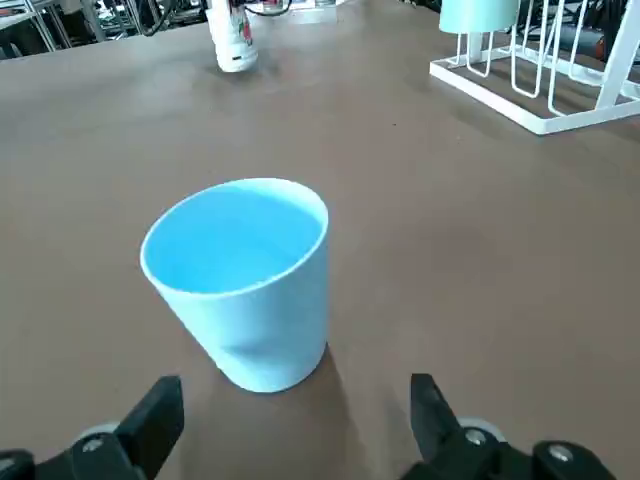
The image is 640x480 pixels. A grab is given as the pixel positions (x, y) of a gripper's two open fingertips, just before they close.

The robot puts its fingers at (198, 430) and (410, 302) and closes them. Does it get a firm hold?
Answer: No

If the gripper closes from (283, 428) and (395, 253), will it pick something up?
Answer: No

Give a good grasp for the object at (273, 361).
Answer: [[150, 314], [344, 246]]

